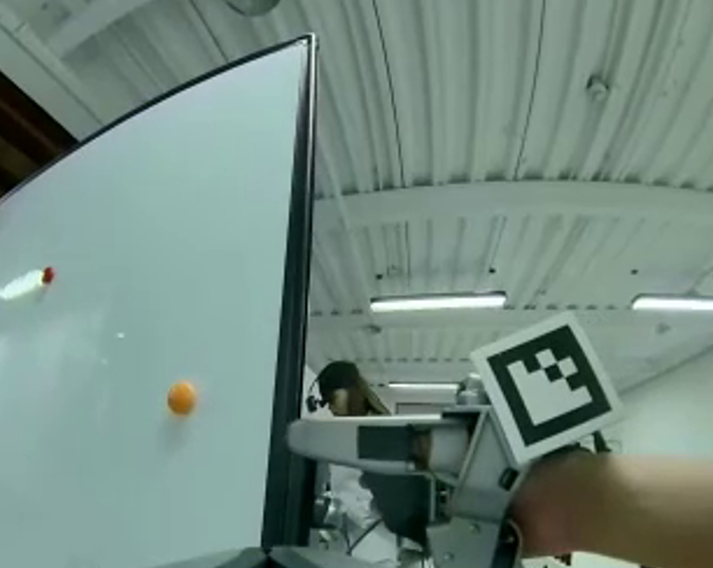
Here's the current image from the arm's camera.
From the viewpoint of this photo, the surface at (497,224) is 9.0 feet away.
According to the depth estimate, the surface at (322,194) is 8.0 feet from the camera.
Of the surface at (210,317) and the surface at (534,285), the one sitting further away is the surface at (534,285).
